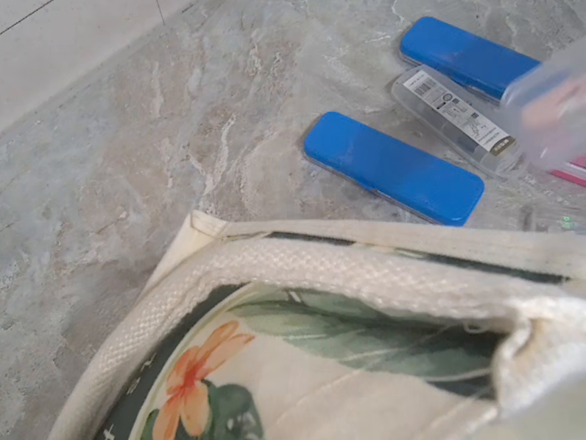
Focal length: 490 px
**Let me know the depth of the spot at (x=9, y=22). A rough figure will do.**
approx. 0.49 m

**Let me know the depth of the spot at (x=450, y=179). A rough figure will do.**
approx. 0.45 m

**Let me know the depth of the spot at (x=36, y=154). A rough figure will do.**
approx. 0.50 m

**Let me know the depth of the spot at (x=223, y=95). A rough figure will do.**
approx. 0.53 m

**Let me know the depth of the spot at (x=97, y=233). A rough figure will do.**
approx. 0.45 m

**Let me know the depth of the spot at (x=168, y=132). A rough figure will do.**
approx. 0.51 m

